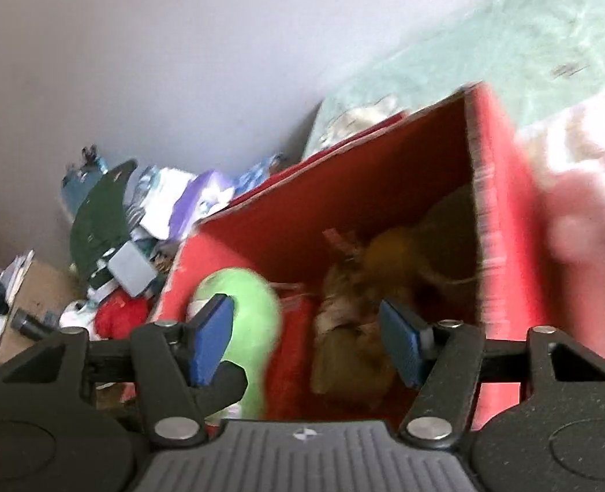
What's nearer the camera in this picture, the point at 121,159 or the point at 349,293? The point at 349,293, by the look of it.
Compare the depth of the point at 285,398 and the point at 40,20; which is closer to the camera? It's the point at 285,398.
Find the depth of the point at 420,60. That's 0.537 m.
